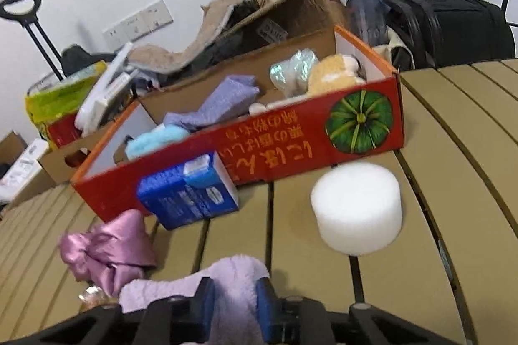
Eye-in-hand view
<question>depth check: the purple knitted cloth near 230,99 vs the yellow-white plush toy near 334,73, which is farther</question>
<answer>The purple knitted cloth, by depth.</answer>
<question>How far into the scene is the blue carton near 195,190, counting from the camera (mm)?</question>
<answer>It's about 247 millimetres away.</answer>
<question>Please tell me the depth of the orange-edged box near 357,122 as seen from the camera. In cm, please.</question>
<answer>Approximately 22 centimetres.</answer>
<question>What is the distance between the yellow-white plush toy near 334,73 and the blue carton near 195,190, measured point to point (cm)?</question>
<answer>Estimated: 17 centimetres.</answer>
